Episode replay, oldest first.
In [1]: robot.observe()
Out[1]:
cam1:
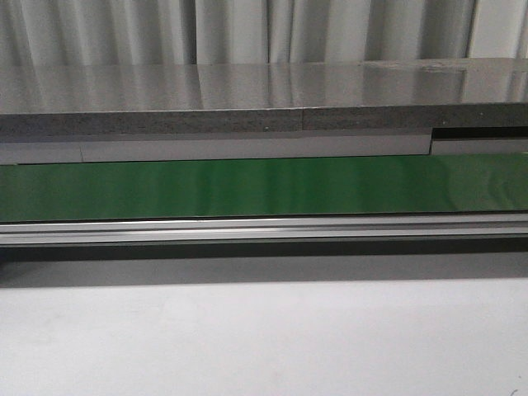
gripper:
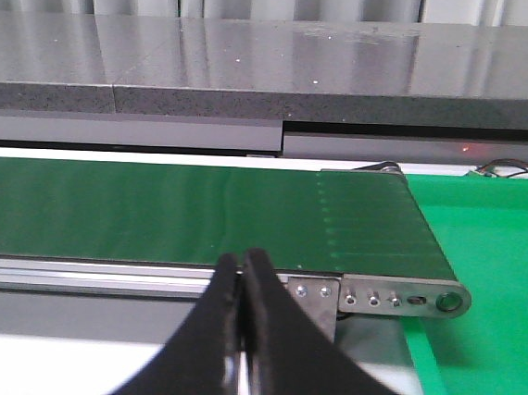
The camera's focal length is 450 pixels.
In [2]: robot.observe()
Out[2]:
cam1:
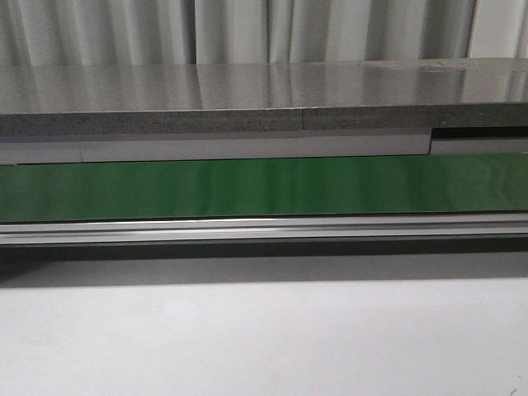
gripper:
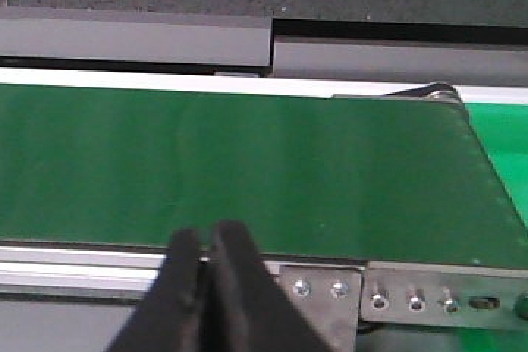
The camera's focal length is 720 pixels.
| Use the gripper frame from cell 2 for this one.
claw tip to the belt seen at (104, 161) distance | 24.9 cm |
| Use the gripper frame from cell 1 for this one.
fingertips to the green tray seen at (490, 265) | 36.9 cm |
